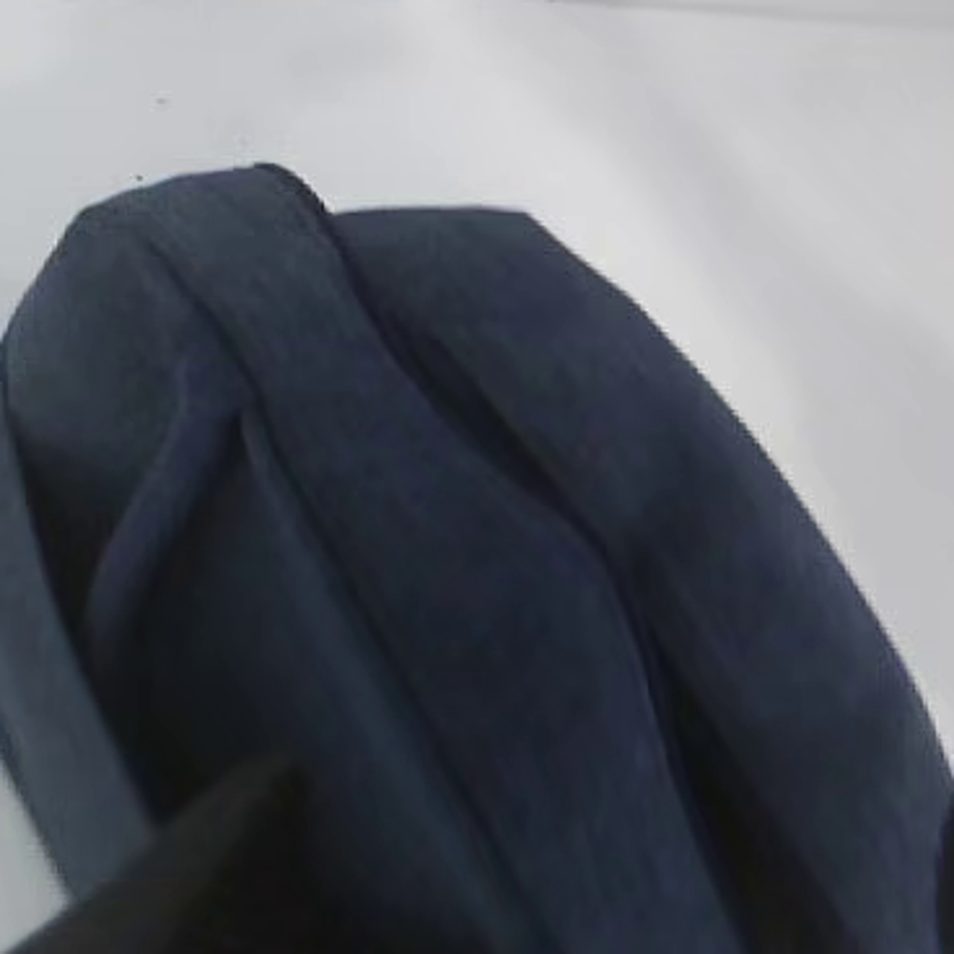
Moving forward 20 cm along where it's aimed, does the hand stay short of the bag at (361, 496)? Reply YES or NO.
=> NO
For alignment with the bag at (361, 496), would you move the gripper left or right?
=> Left
